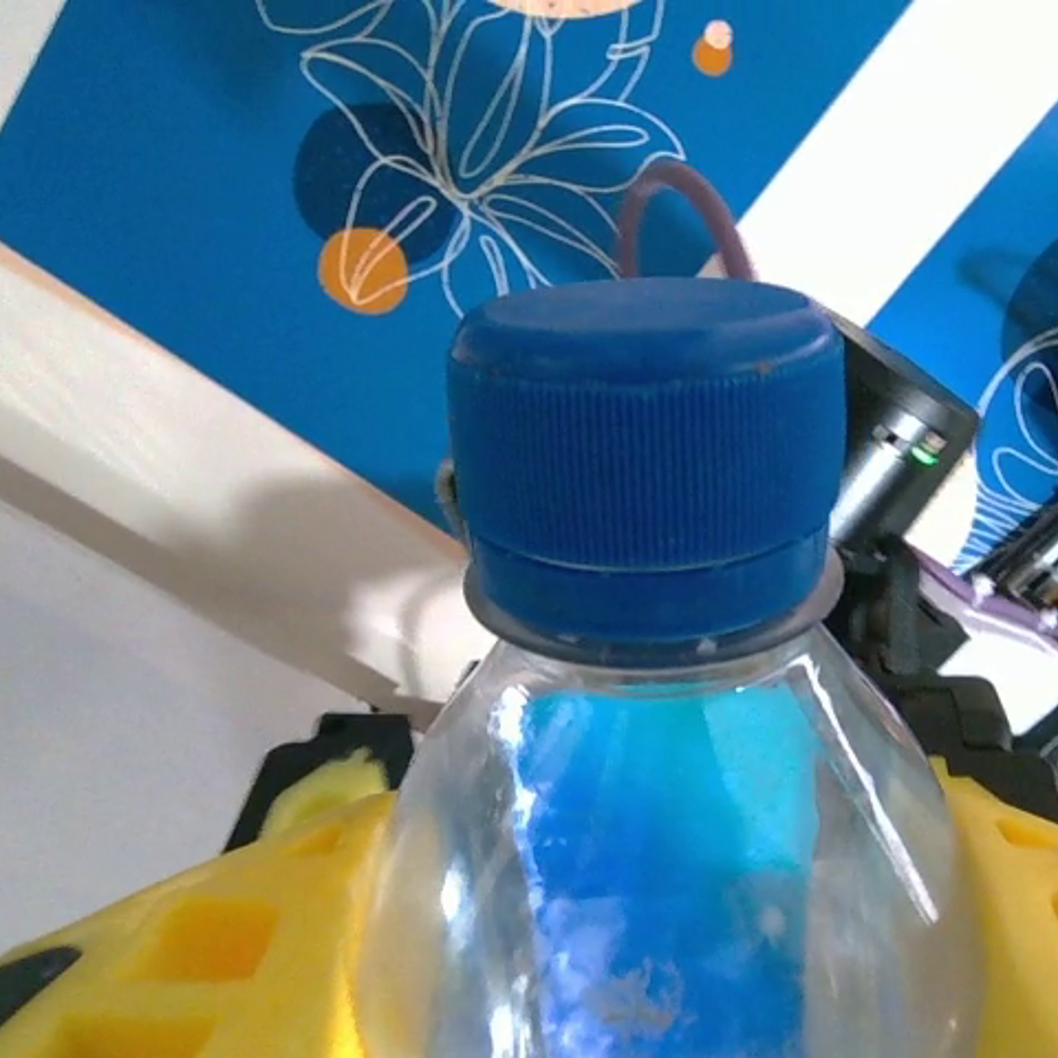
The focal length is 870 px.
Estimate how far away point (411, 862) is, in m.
0.075
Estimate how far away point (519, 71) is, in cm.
56.8
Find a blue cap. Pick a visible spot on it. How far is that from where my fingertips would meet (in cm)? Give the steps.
Where the fingertips would meet: at (670, 850), depth ≈ 9.4 cm
Blue cap: at (646, 428), depth ≈ 6.3 cm
Ahead = object depth - fingertip depth = 6.3 - 9.4 = -3.1 cm
Right of the fingertips ≈ -0.2 cm
Down from the fingertips ≈ -4.2 cm
Total distance = sqrt(ahead^2 + right^2 + down^2) = sqrt((-3.1)^2 + (-0.2)^2 + (-4.2)^2) = 5.2 cm
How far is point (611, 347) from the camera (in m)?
0.063
